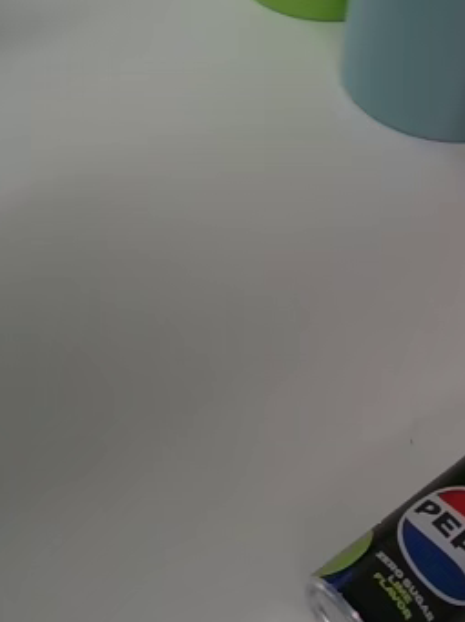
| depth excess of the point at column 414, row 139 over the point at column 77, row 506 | 157 mm |
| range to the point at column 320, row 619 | 311 mm |
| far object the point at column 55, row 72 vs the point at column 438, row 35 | The point at column 55, row 72 |
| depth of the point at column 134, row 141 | 492 mm |
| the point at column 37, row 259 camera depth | 429 mm |
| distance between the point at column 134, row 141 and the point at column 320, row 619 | 326 mm |
